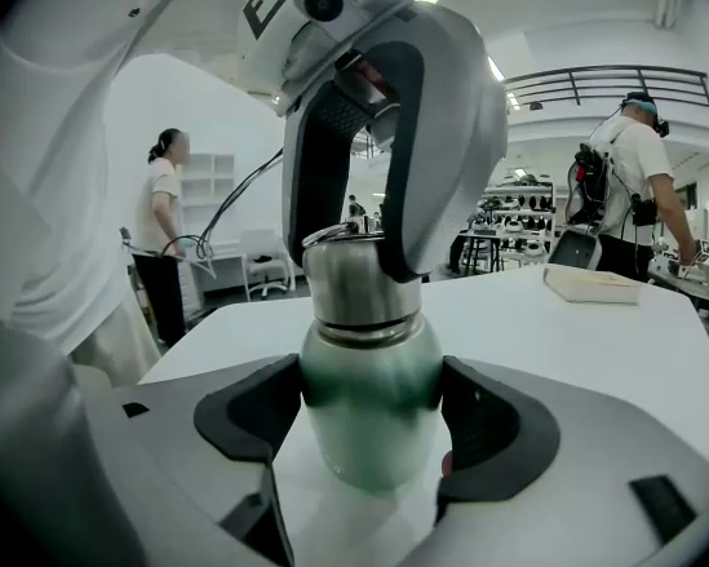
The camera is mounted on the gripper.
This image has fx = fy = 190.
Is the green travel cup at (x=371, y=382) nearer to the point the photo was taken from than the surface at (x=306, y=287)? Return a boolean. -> True
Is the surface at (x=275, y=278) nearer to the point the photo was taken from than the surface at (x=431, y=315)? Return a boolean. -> False
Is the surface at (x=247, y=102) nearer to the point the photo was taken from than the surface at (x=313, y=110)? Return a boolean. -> False
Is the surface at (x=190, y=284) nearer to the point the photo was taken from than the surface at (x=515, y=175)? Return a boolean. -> True
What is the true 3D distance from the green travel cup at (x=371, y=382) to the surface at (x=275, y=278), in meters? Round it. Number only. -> 2.8
